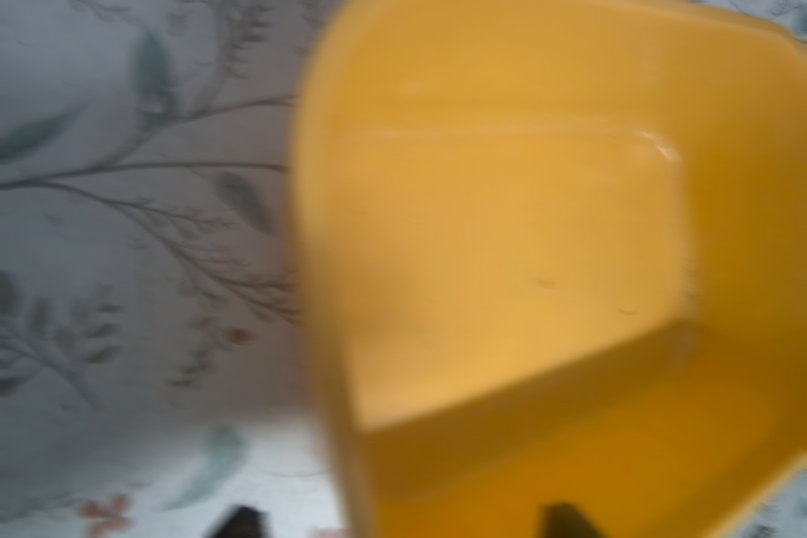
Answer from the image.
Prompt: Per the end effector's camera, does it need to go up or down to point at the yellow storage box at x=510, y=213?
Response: Up, as the camera sees it.

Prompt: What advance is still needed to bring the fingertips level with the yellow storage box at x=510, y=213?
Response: Approximately 4.2 in.

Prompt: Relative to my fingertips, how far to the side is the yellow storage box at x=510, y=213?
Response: Roughly 1.9 in to the right.

